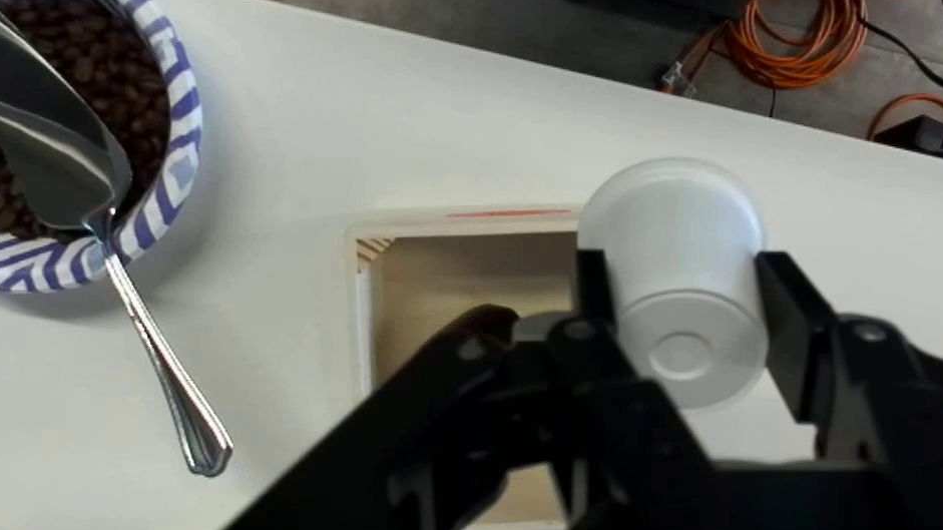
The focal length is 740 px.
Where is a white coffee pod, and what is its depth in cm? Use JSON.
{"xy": [677, 279], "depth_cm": 15.0}
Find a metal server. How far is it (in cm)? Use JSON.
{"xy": [58, 143], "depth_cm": 31.2}
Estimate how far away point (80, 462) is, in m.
0.357
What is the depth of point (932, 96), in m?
1.147
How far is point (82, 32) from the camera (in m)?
0.319
